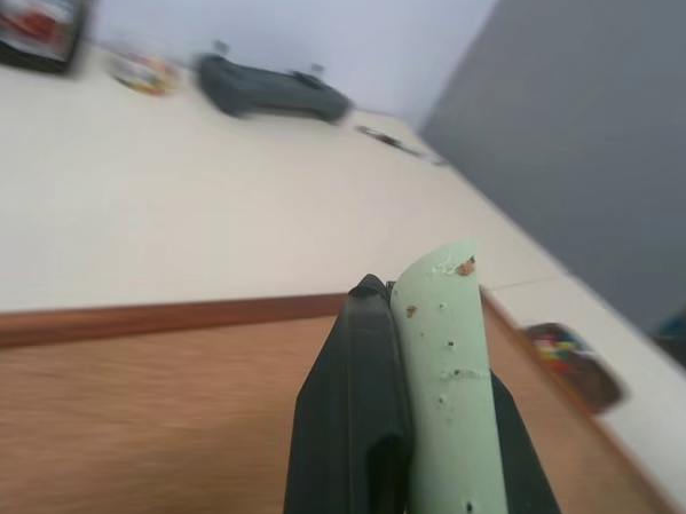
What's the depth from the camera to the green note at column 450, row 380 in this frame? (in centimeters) 6.3 cm
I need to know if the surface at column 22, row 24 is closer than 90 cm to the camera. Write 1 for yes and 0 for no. 1
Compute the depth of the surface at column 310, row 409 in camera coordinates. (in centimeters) 6.7 cm
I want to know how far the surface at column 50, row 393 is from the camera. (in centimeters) 18.6 cm
